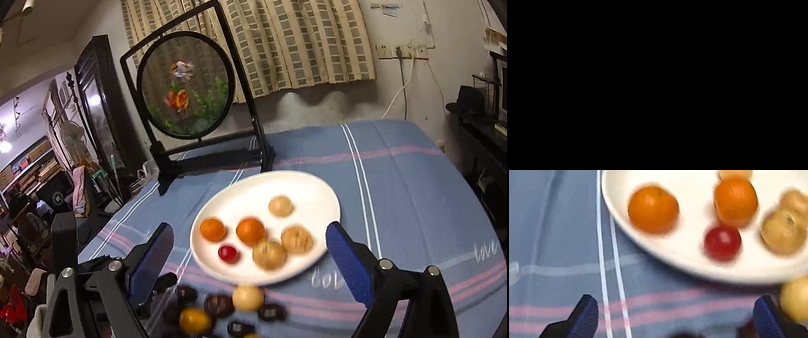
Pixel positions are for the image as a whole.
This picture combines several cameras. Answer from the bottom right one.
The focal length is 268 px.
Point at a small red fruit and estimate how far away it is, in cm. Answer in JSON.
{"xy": [721, 242], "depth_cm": 20.6}
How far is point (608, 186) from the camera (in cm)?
24.0
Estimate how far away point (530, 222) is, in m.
0.23
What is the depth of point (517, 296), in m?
0.18
